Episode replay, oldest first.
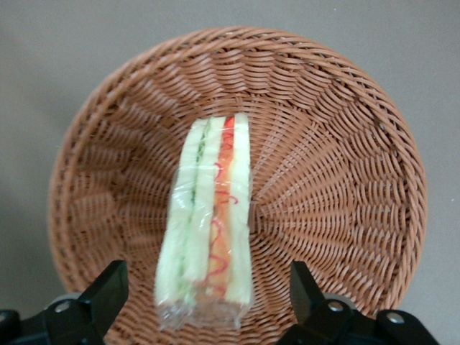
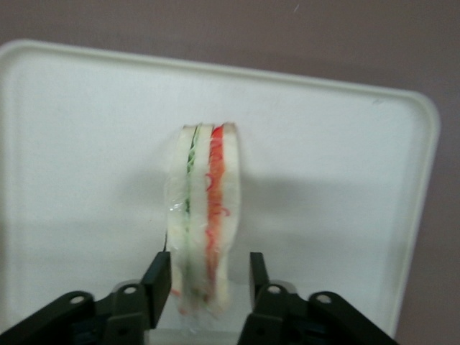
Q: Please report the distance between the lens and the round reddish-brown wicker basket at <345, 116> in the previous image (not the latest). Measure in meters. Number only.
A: 0.222
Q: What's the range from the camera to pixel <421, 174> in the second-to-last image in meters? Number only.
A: 0.210
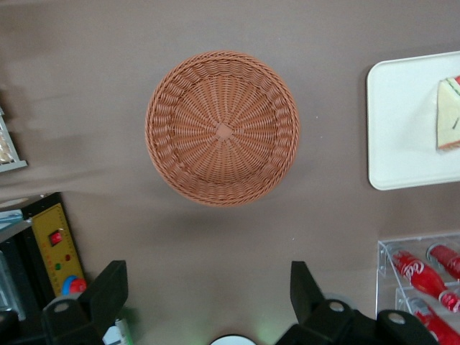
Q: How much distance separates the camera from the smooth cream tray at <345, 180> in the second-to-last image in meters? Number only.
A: 0.257
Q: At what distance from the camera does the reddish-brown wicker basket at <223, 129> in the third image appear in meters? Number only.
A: 0.567
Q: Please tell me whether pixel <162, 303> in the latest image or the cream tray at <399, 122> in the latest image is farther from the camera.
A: pixel <162, 303> in the latest image
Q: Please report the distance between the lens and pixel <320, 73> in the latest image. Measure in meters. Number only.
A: 0.557
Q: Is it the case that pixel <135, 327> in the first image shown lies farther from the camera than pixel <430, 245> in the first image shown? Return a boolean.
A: False
